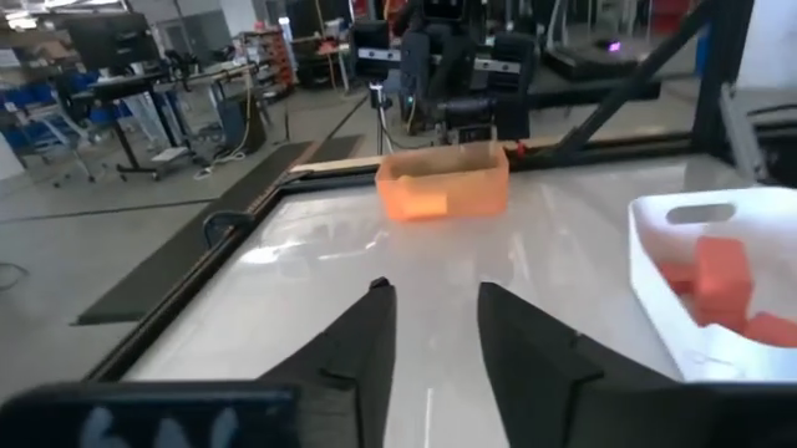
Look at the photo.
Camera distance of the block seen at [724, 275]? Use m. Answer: around 0.295 metres
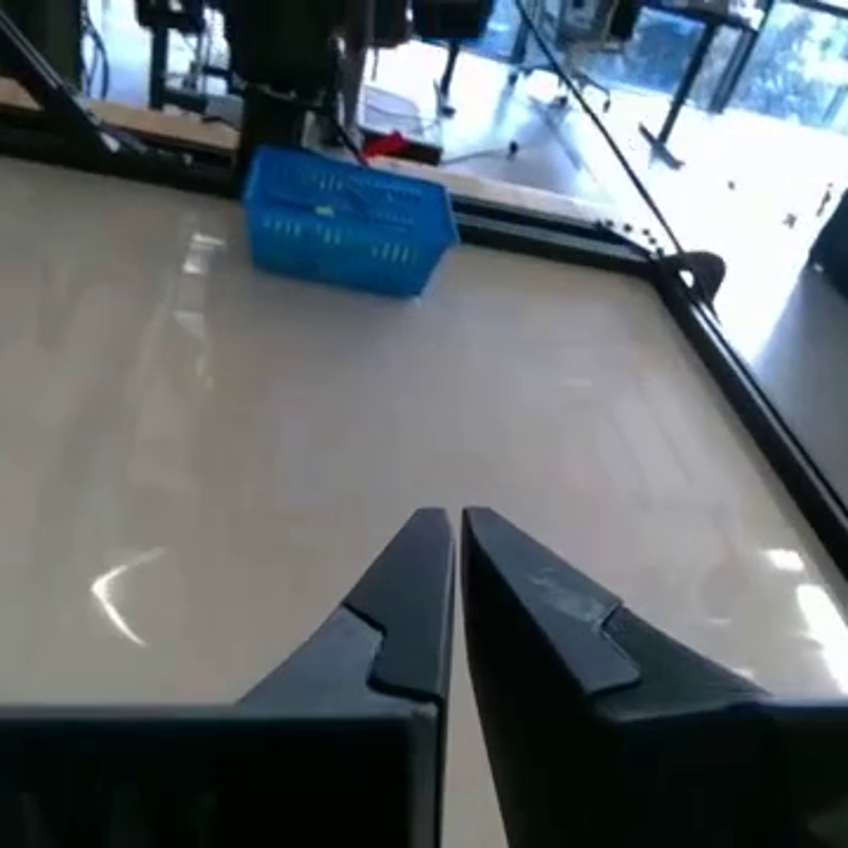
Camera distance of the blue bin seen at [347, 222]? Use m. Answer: around 0.530 metres
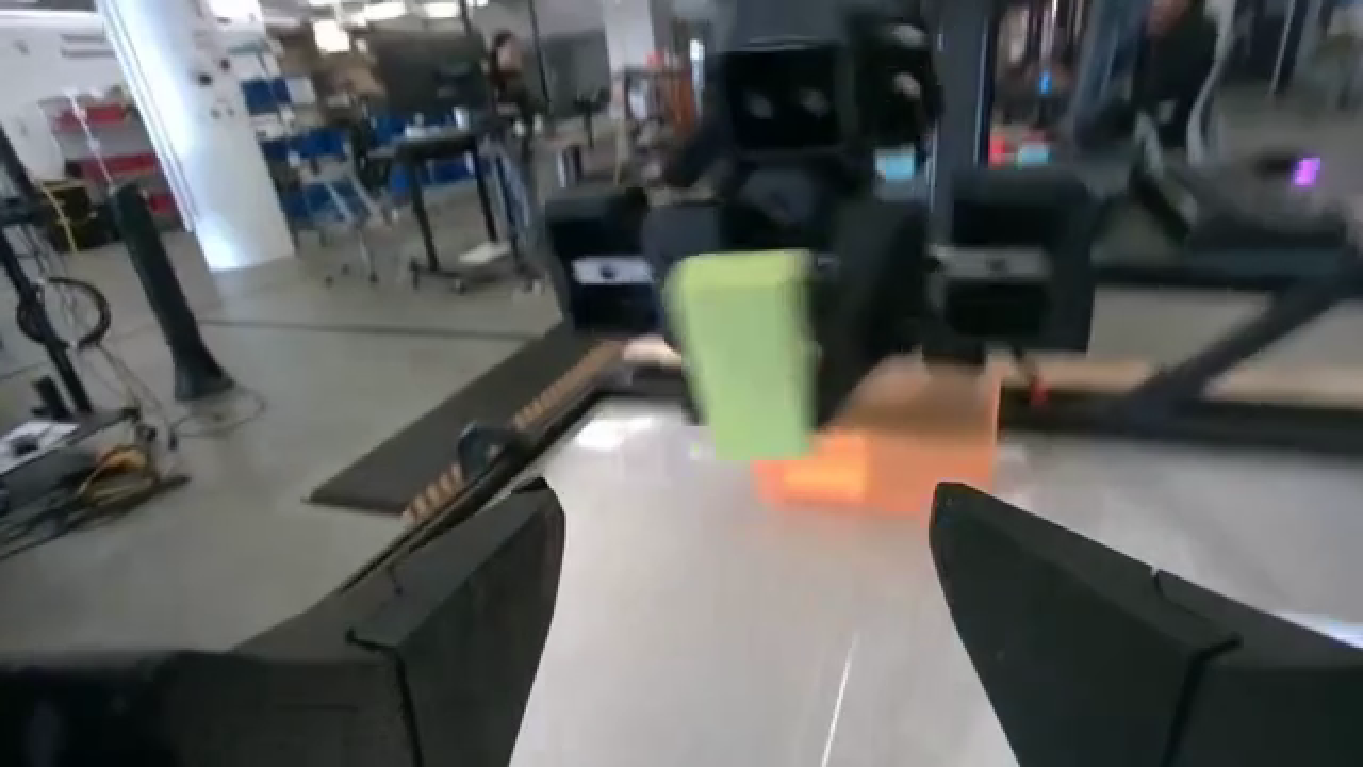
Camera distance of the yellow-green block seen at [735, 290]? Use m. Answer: around 0.170 metres
